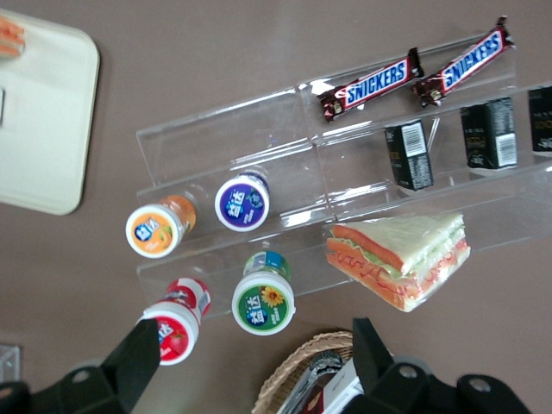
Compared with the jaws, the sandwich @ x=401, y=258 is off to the right.
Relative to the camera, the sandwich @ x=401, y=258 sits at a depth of 0.260 metres.
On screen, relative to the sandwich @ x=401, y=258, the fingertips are lower.
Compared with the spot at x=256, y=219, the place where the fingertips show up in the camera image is lower.
